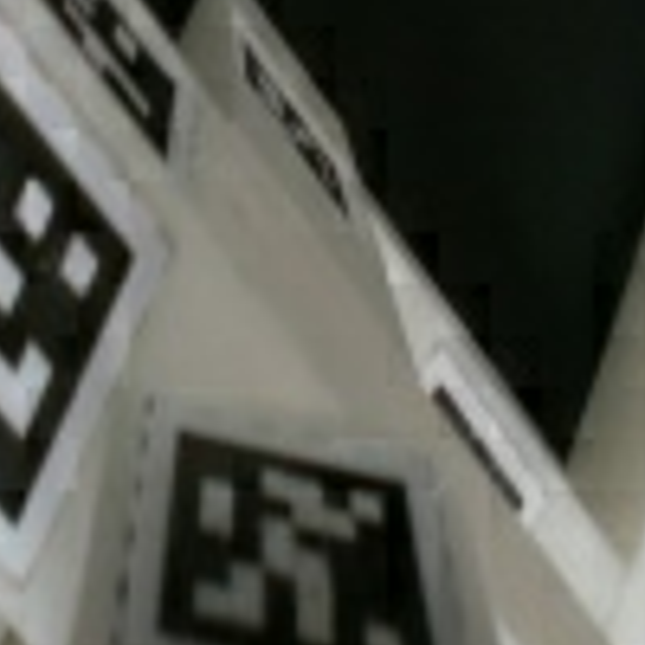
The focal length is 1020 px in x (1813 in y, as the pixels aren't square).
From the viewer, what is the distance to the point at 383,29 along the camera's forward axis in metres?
0.20

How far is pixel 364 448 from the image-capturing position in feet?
0.31

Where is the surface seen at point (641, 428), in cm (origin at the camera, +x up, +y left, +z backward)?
(-1.1, -5.8, -19.7)

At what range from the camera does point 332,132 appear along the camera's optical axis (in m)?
0.18

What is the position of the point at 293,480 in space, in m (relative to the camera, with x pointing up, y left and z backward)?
(-0.008, 0.003, -0.089)

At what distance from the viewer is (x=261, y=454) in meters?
0.09

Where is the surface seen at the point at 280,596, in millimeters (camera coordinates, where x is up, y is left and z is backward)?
(-12, 3, -77)

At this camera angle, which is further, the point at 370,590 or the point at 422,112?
the point at 422,112

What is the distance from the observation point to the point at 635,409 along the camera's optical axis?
0.20m

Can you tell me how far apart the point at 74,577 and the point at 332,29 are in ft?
0.35

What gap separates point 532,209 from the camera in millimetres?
206

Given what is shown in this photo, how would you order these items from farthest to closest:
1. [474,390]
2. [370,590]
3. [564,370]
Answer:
[564,370]
[474,390]
[370,590]

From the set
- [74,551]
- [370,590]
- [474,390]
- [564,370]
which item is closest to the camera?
[370,590]

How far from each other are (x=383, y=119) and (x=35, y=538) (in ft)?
0.37

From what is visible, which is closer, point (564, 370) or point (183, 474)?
point (183, 474)

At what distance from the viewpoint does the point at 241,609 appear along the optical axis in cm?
7.5

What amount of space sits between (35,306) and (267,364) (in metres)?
0.02

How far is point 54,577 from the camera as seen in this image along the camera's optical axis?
0.10 metres

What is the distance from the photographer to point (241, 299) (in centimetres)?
9.7

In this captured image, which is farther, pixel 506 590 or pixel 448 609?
pixel 506 590

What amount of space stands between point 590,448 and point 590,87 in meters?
0.04
